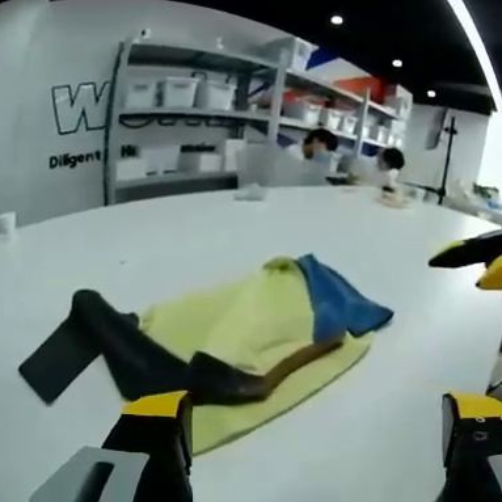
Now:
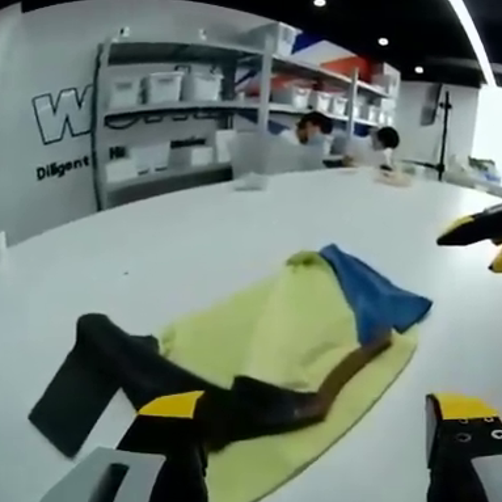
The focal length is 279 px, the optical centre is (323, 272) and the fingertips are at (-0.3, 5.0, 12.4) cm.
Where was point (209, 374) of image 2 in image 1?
[176, 349]
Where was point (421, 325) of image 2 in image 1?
[378, 332]
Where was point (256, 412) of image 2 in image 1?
[208, 385]
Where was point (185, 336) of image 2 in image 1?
[162, 317]
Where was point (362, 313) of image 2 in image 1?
[322, 316]
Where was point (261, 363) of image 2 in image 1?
[220, 345]
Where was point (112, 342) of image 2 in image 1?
[100, 316]
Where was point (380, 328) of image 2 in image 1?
[336, 330]
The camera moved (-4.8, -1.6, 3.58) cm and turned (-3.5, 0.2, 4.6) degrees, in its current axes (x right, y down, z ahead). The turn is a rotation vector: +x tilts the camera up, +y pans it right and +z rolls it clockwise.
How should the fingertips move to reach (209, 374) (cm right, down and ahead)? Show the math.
Same point in image 1: (176, 349)
Lens distortion: too large to triangulate
Depth by eye ~ 24.2 cm
Right of the camera ~ -11.2 cm
Down from the camera ~ 9.9 cm
From the fingertips = (right, down, depth) - fingertips = (-11.2, 9.9, 24.2) - (-0.3, 5.0, 12.4) = (-10.9, 4.9, 11.8) cm
Between the fingers? no
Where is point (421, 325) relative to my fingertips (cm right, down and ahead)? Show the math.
Same point in image 1: (378, 332)
Lens distortion: too large to triangulate
Depth by eye ~ 34.7 cm
Right of the camera ~ 12.8 cm
Down from the camera ~ 7.0 cm
From the fingertips = (right, down, depth) - fingertips = (12.8, 7.0, 34.7) - (-0.3, 5.0, 12.4) = (13.1, 2.0, 22.3) cm
Between the fingers? no
